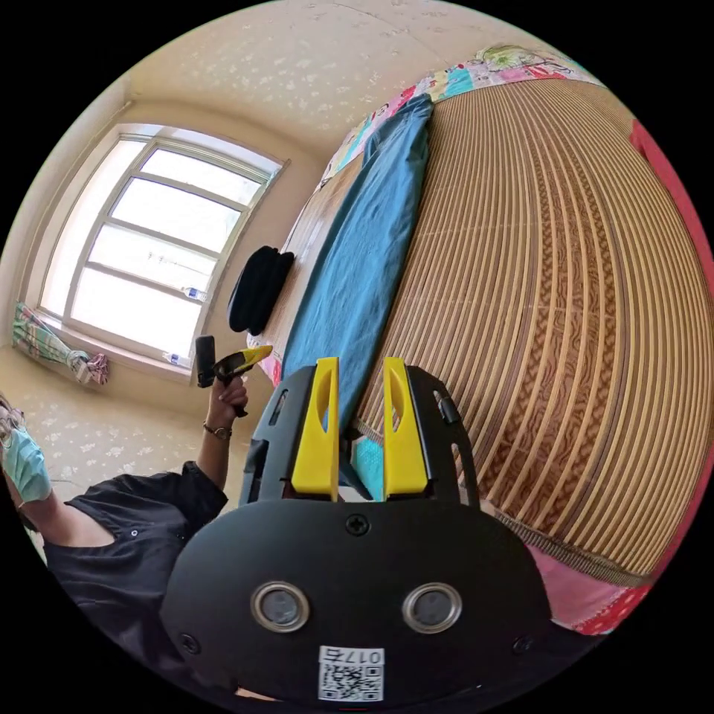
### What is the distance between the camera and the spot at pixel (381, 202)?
About 0.33 metres

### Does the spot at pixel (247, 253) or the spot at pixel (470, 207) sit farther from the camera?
The spot at pixel (247, 253)

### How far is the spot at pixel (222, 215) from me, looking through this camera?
About 1.25 metres

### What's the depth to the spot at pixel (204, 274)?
About 1.30 metres

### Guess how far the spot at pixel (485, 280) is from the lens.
About 0.16 metres

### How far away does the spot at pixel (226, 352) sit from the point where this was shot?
About 1.40 metres

